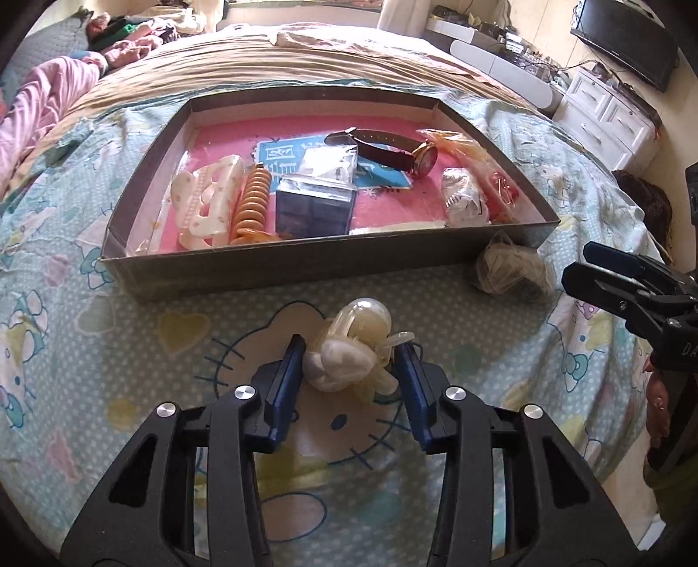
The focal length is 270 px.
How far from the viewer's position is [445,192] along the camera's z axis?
0.20 meters

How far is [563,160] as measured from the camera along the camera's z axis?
0.34 metres

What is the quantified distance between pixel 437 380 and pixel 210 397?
0.317 ft

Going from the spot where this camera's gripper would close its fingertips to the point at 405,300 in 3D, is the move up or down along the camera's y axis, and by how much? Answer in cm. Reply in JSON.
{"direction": "up", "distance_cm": 2.2}

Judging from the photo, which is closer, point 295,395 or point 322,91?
point 295,395

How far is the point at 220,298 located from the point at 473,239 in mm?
143

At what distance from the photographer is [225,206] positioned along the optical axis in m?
0.13

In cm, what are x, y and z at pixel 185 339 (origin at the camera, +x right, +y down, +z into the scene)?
(-8.2, 3.1, 11.5)

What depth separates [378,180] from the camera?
0.20 m

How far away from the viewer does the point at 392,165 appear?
20.1 centimetres

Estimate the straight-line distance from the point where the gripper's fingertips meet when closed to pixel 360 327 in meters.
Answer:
0.03

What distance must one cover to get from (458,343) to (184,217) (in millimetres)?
165

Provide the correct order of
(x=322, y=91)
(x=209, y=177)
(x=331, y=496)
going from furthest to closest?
(x=322, y=91) > (x=209, y=177) > (x=331, y=496)

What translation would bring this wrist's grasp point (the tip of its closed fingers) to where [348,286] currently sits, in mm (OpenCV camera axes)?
(0, -30, 17)

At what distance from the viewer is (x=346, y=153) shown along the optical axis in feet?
0.63

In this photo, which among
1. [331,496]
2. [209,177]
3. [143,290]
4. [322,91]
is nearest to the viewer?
[331,496]

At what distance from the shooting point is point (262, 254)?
0.364 feet

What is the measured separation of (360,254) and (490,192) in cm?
14.3

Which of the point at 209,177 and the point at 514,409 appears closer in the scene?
the point at 514,409

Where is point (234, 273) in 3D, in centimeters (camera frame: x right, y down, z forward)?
(-5.4, -0.2, 11.9)

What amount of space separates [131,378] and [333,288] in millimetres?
123

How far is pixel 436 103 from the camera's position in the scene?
0.28 metres

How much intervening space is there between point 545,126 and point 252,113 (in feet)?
2.24

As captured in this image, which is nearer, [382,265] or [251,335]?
[251,335]

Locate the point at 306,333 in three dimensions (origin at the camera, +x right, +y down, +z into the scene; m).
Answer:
(-0.021, 0.027, 0.129)

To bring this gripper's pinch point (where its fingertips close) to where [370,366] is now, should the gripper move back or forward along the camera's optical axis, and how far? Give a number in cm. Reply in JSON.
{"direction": "back", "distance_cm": 3.6}

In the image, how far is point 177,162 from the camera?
7.44 inches
